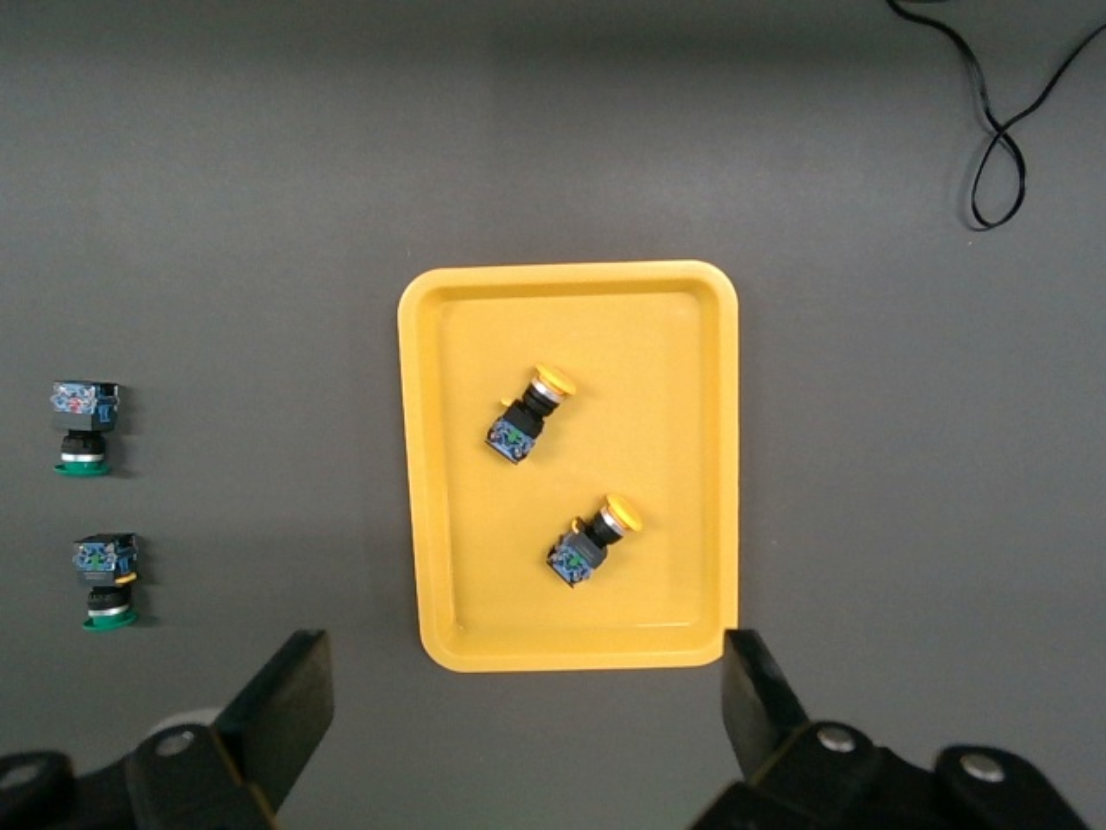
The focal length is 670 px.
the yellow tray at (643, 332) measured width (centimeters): 26
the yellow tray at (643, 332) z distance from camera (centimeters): 55
